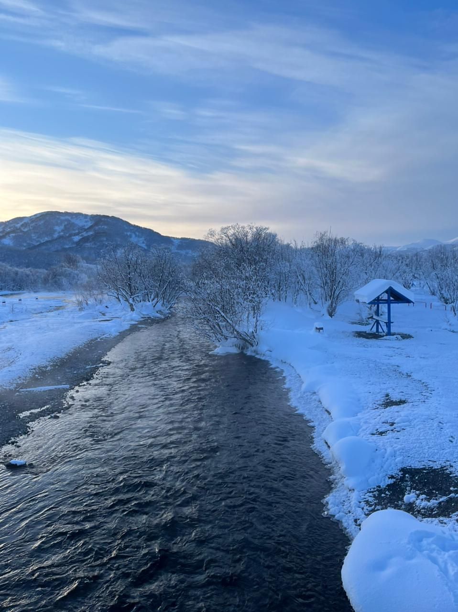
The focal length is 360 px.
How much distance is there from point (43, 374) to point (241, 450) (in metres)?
13.8

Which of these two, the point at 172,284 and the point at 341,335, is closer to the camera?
the point at 341,335

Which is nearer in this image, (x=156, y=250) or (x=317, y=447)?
(x=317, y=447)

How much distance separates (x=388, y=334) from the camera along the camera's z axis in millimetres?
29922

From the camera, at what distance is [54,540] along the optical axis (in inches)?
320

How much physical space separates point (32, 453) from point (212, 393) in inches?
320

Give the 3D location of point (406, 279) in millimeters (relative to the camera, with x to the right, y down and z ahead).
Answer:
(37676, -5644, 75812)

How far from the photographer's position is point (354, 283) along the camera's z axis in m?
45.8

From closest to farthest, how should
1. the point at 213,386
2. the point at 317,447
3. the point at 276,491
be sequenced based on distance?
the point at 276,491
the point at 317,447
the point at 213,386

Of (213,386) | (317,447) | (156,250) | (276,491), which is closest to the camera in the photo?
(276,491)

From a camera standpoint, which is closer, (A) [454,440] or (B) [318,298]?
(A) [454,440]

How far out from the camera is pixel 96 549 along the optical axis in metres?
7.81

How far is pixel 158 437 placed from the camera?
12.9 meters

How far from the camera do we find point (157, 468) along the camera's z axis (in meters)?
10.9

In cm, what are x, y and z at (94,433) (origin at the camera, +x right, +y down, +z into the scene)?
(-504, 479, 1335)

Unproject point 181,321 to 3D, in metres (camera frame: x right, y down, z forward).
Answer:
(-5.80, 1.89, 43.44)

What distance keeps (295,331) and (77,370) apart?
17802mm

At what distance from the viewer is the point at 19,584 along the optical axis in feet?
23.0

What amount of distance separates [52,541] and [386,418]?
35.4 ft

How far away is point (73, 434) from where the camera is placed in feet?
43.7

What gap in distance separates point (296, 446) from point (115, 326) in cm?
2942

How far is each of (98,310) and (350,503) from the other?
48.8 metres

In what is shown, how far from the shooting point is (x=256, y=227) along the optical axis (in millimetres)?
54031
